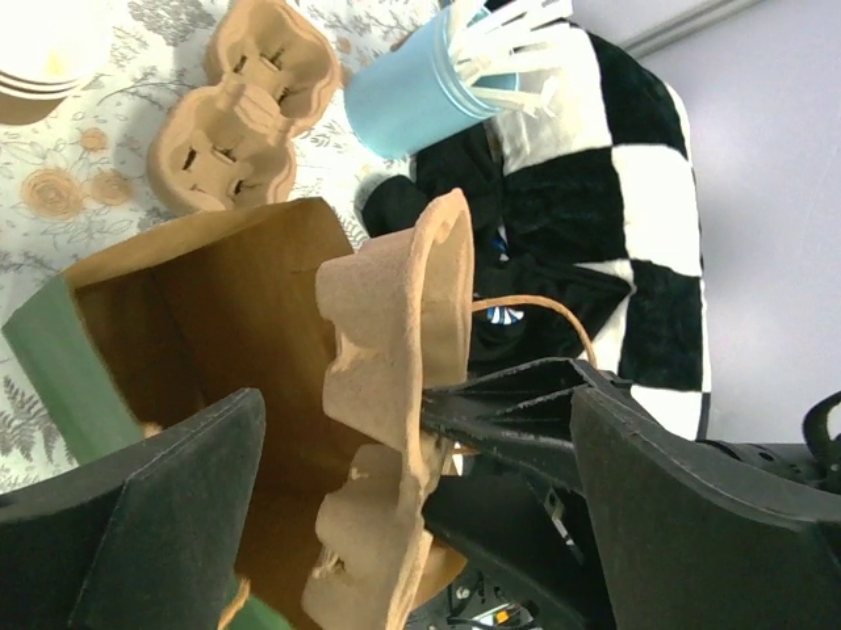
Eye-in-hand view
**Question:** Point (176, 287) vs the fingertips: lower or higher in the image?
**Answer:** higher

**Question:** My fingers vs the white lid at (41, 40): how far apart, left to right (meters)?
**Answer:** left by 0.223

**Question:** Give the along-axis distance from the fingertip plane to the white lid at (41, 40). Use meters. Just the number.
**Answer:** 0.252

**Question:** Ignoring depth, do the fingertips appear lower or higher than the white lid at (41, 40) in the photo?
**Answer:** lower

